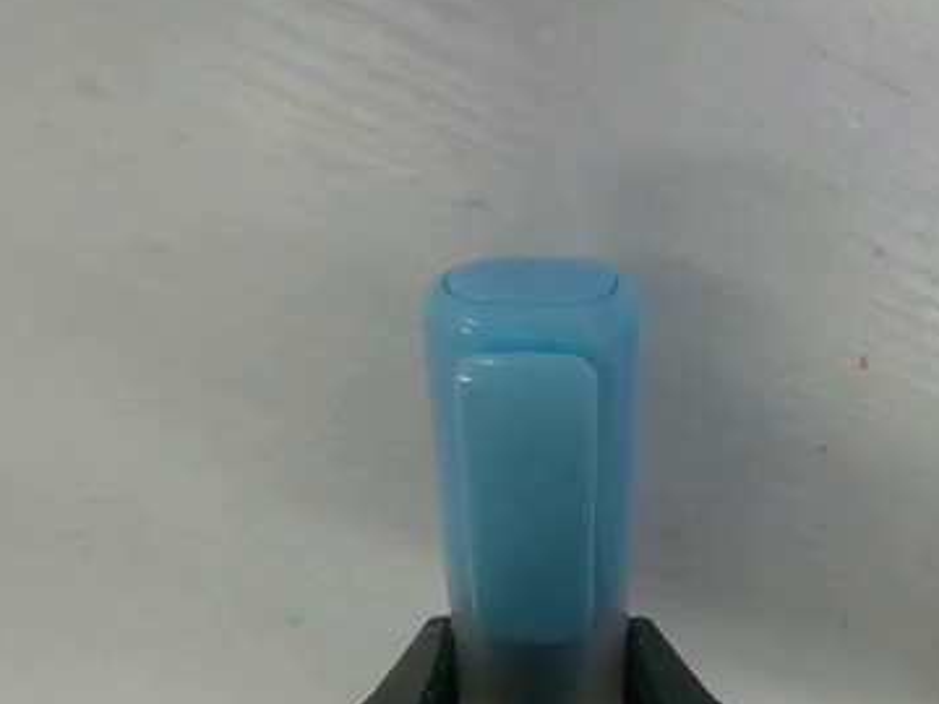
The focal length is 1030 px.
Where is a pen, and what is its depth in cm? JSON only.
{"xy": [530, 337], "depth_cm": 10.6}
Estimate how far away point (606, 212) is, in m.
0.139
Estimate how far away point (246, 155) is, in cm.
14.2
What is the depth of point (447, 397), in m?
0.109
